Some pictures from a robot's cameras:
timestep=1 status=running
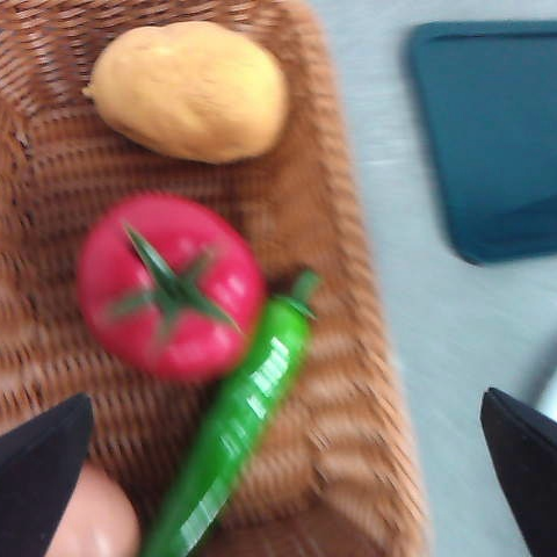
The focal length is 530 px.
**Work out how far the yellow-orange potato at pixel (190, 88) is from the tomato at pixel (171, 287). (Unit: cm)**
9.5 centimeters

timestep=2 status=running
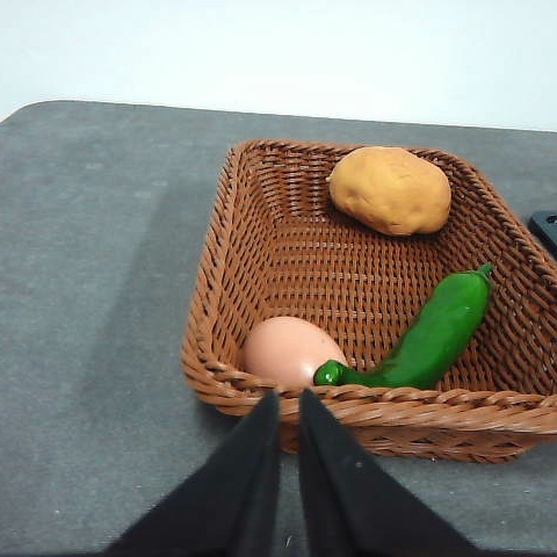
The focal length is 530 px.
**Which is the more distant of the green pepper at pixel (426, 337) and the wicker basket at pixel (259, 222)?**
The wicker basket

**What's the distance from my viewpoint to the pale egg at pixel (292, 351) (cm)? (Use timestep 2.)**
24.1 centimeters

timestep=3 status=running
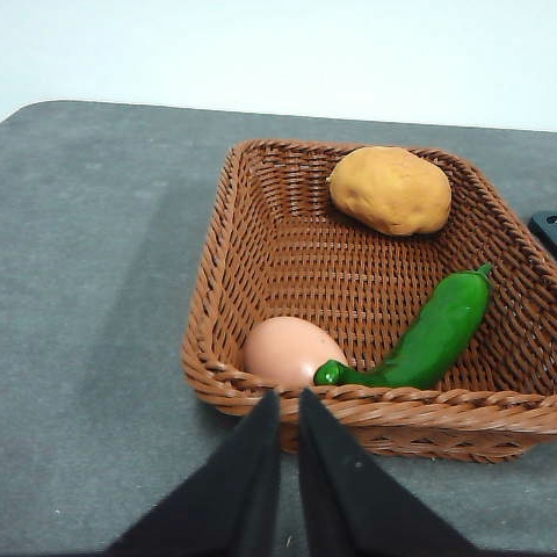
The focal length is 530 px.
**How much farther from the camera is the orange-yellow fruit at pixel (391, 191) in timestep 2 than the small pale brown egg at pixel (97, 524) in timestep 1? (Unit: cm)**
15.7 centimeters

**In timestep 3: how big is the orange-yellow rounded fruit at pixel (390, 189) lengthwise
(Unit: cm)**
9.1 centimeters

